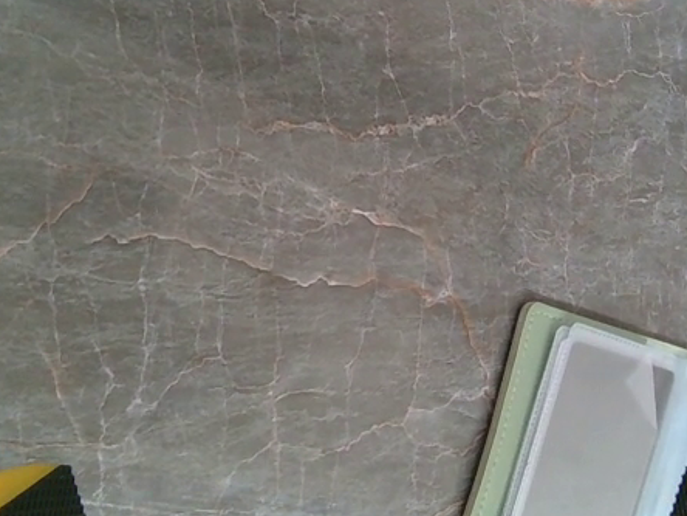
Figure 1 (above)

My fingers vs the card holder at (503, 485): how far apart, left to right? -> 4.2 centimeters to the right
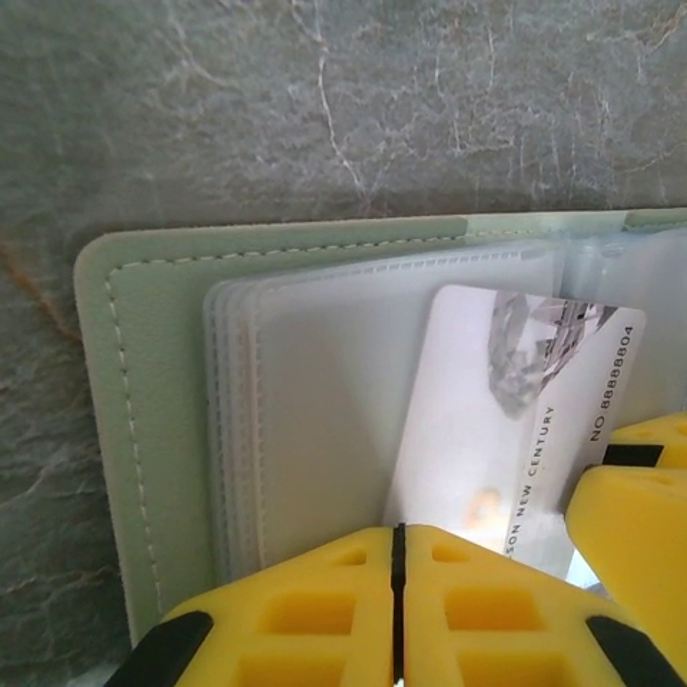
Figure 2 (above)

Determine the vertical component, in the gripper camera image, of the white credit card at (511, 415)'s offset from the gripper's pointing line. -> 1.7 centimeters up
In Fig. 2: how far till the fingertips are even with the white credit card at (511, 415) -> 1.6 centimeters
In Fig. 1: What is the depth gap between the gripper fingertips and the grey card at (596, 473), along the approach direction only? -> 9.3 centimeters
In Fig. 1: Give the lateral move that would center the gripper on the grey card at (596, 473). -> 7.8 centimeters to the right
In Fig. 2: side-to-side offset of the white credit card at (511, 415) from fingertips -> 2.0 centimeters to the right
